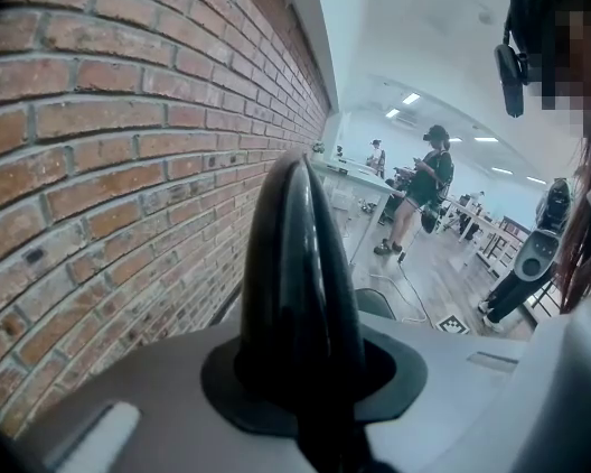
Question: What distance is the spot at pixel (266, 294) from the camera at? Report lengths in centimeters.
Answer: approximately 7 centimetres

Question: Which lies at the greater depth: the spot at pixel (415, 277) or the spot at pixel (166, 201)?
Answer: the spot at pixel (415, 277)

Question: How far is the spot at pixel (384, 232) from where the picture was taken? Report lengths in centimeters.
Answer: approximately 240 centimetres

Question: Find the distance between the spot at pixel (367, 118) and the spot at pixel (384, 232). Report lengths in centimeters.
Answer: approximately 329 centimetres

